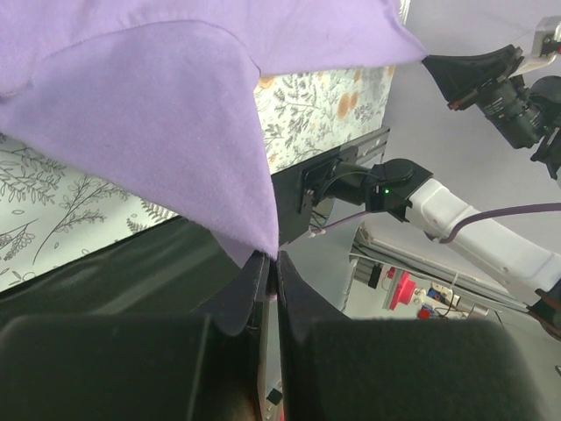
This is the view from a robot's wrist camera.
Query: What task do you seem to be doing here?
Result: I seem to be handling a piece of purple cloth, perhaps to spread it out or fold it.
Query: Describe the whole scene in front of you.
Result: A light purple cloth is held at one corner by the dark gripper at the bottom of the view, and another part of it reaches a second gripper at the upper right. Beneath it is a pale surface with a printed pattern of leafy sprigs and some orange spots. A white and black robot arm is on the right, with a grey floor and some red and dark items beyond it.
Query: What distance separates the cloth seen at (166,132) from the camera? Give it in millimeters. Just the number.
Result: 178
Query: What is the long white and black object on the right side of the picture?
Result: It is a robot arm with a cable running along it.
